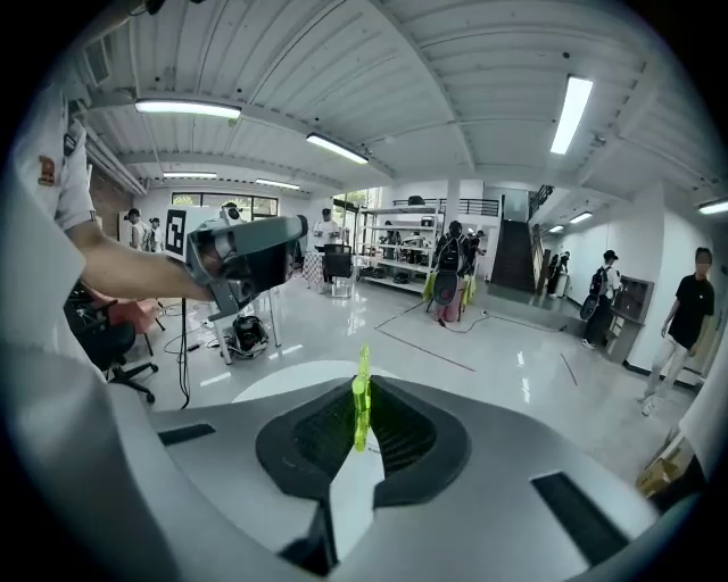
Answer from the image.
What's the depth to pixel (x=455, y=333)? No need to be exact. Answer: Maybe 2.2 m.
Now find how far pixel (x=248, y=322) is from pixel (x=272, y=169). No need to be exact. Answer: Just about 3.9 m.
does pixel (x=213, y=218) sit further than 0.4 m away from the lens
(Y/N) Answer: N
How far is pixel (x=272, y=169) from me, looking through this camera? No need to be exact. Answer: About 3.4 m.
Roughly how far is pixel (x=213, y=218) from pixel (x=245, y=214) in the actual scene? No need to be exact. Answer: roughly 6.7 m
What's the z-distance of pixel (x=367, y=332) from the camera? No need to be exact. Answer: 2.2 m or so.
